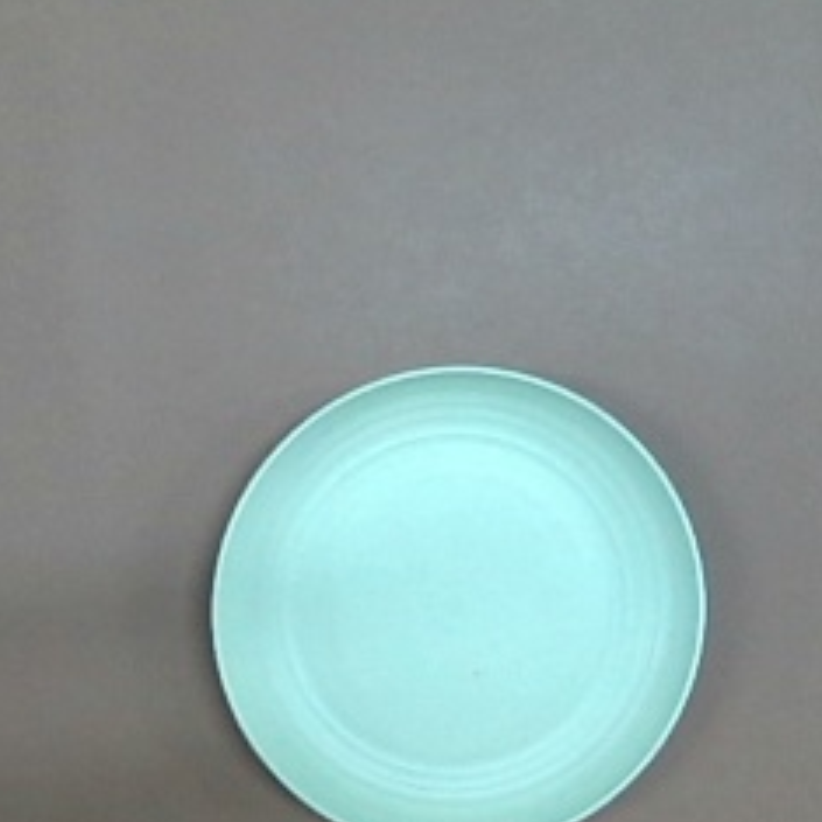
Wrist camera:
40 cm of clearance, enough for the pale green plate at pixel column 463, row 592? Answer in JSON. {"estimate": true}
